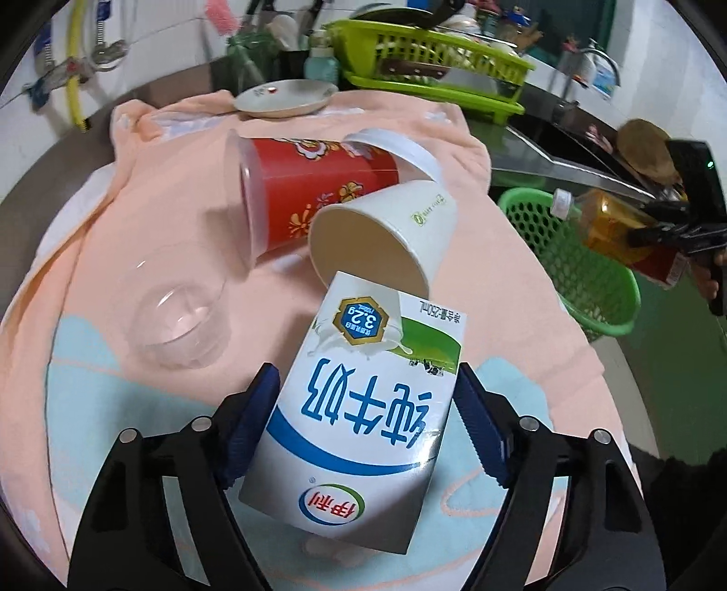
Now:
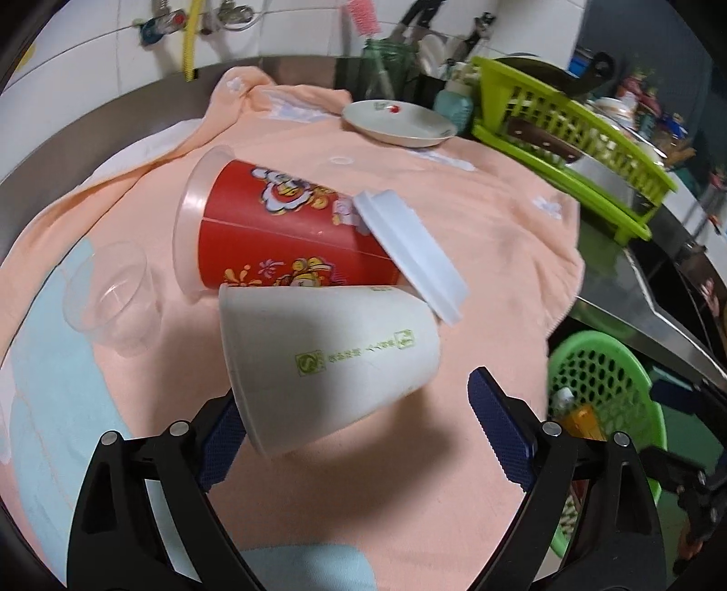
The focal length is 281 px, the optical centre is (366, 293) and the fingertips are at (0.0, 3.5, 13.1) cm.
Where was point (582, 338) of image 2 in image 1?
[508, 196]
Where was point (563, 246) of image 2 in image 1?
[465, 138]
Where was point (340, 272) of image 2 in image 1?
[368, 188]
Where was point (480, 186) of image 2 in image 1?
[383, 120]
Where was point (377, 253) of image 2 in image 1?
[382, 168]
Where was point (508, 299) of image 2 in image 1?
[451, 181]
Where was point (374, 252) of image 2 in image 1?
[380, 167]
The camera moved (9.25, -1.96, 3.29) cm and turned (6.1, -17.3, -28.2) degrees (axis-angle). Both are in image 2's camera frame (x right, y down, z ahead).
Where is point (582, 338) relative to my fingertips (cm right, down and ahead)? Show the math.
Same point in image 1: (508, 196)
Lens distortion: too large to triangulate
Depth by eye: about 23.7 cm
Right of the camera: about 23.7 cm
Down from the camera: about 4.9 cm
Offset = (right, down, depth) - fingertips = (23.7, 4.9, 23.7) - (0.0, 3.5, 13.1) = (23.7, 1.4, 10.6) cm
Between the fingers? no
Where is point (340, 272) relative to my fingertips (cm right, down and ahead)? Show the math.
Same point in image 1: (368, 188)
Lens distortion: small
With the camera's turn undone = (368, 188) rotated by (-6.1, 17.3, 28.2) degrees = (496, 249)
Shift in x = 496 - 340 = 156 px
Pixels from centre = 496 - 366 = 130 px
Depth = (focal length * move right - pixels from centre * move ahead) / shift = (281 * 9.25 - 130 * 3.29) / 156 = (2599.25 - 427.7) / 156 = 2171.55 / 156 = 13.9 cm
Right of the camera = (x - centre x) * depth / focal length = (340 - 366) * 13.9 / 281 = -1.3 cm
Down from the camera = (y - centre y) * depth / focal length = (272 - 293) * 13.9 / 281 = -1.0 cm
Offset = (right, down, depth) - fingertips = (-1.3, -1.0, 13.9) - (0.0, 3.5, 13.1) = (-1.3, -4.5, 0.8) cm
Between the fingers? no
